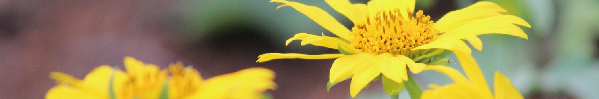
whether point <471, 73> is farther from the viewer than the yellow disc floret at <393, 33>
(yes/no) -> No
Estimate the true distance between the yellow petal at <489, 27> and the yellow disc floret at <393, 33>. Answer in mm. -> 17 mm
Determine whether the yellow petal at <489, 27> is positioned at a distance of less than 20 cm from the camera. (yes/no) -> Yes
